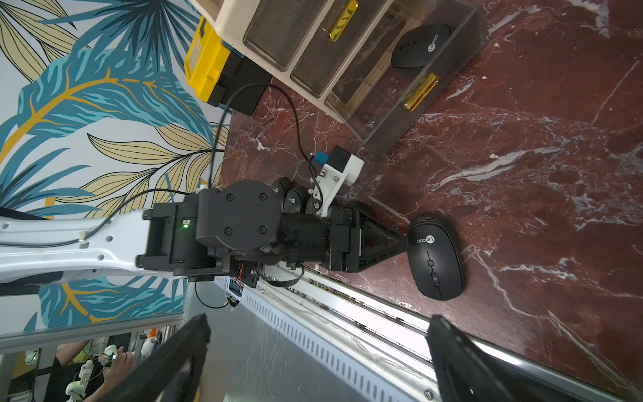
<question>which way in the cam pic up or down so the jaws face the mice</question>
<answer>Up</answer>
<question>How far in front of the tool tip does the dark grey mouse sit along the tool axis, ignoring sideways offset (metres)?</question>
<answer>0.154 meters</answer>
<question>From where this photo was taken, how far away is the aluminium rail (metres)?</question>
<answer>0.372 meters</answer>
